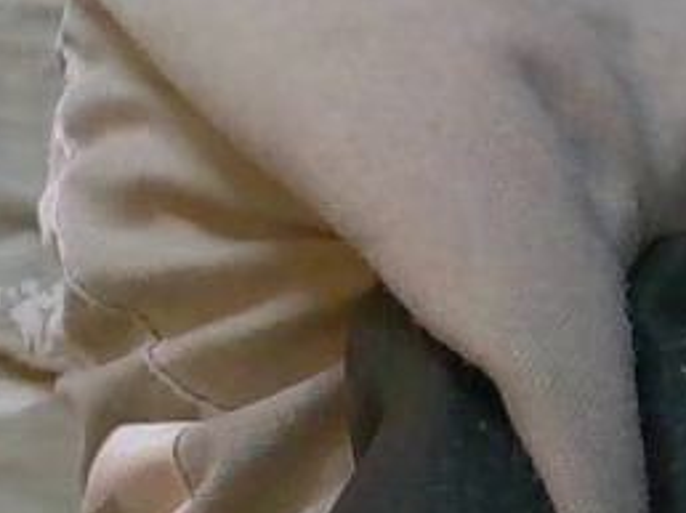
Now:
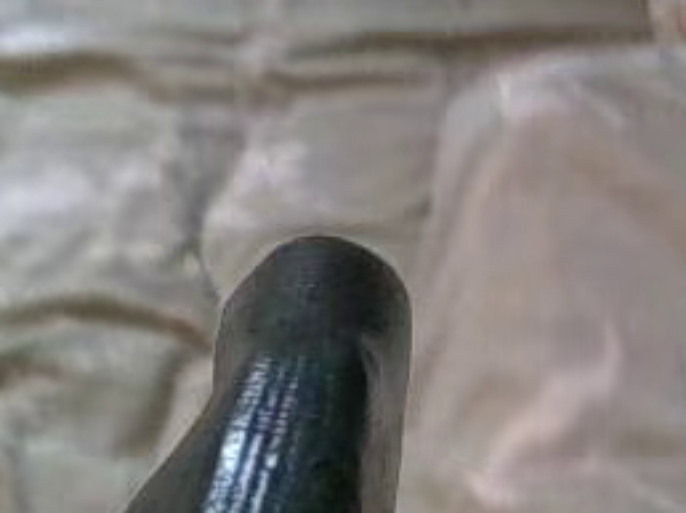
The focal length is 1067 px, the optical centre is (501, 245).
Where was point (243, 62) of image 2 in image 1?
out of view
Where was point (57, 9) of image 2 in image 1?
out of view
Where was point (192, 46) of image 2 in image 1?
out of view
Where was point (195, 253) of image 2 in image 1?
out of view
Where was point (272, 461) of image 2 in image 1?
on the gripper
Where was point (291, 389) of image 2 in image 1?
on the gripper
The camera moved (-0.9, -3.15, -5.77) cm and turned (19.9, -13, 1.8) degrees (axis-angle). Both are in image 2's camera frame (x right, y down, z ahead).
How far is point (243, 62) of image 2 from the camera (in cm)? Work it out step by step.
Same point in image 1: out of view, so can't triangulate
Estimated depth ≈ 68.1 cm
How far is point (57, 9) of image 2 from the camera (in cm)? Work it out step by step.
Same point in image 1: out of view, so can't triangulate
Estimated depth ≈ 72.0 cm
